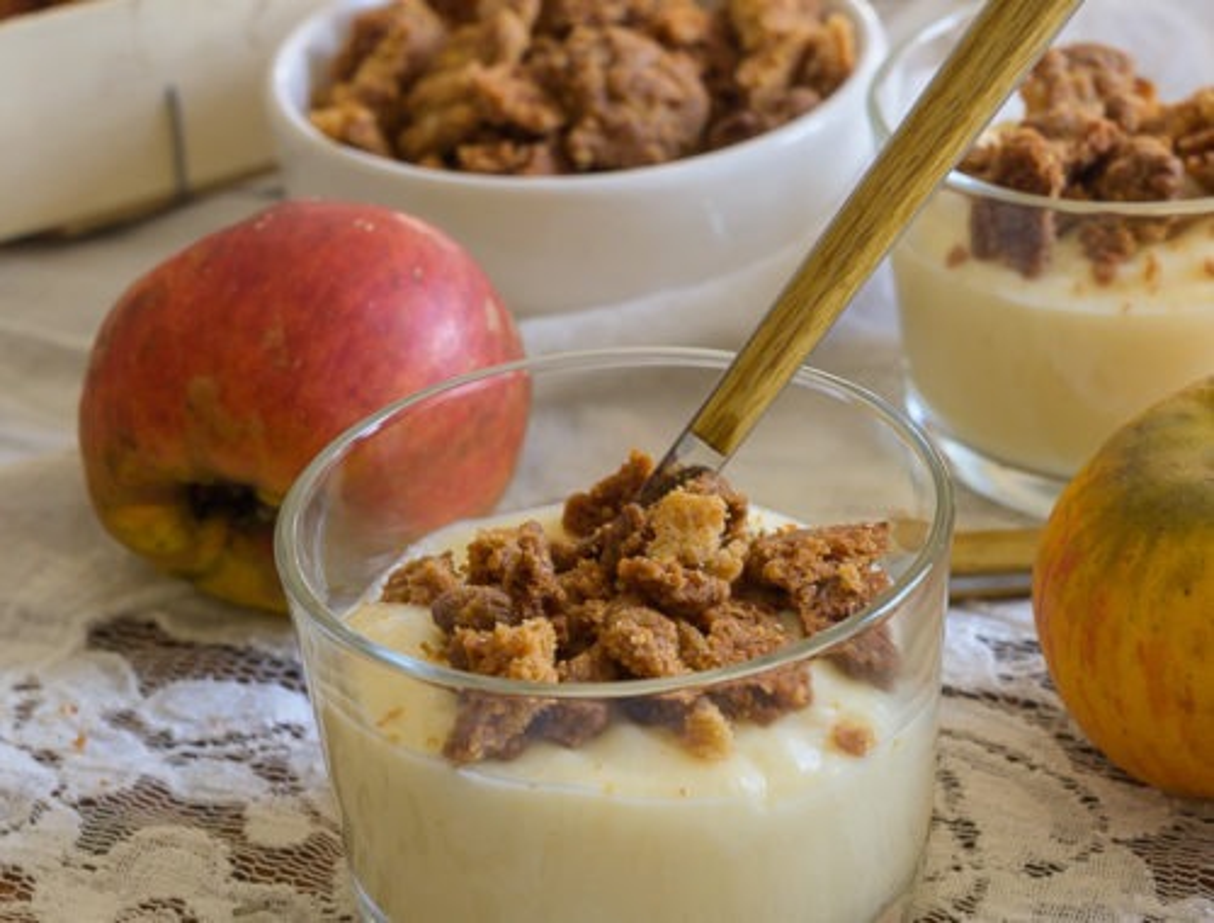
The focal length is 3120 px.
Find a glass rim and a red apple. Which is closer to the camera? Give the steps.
Glass rim: pixel (615, 688), depth ~ 36.4 cm
Red apple: pixel (285, 382), depth ~ 48.2 cm
Depths: 36.4 < 48.2
Closer to the camera: glass rim
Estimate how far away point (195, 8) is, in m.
0.622
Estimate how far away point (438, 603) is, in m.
0.397
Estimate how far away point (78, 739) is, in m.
0.469
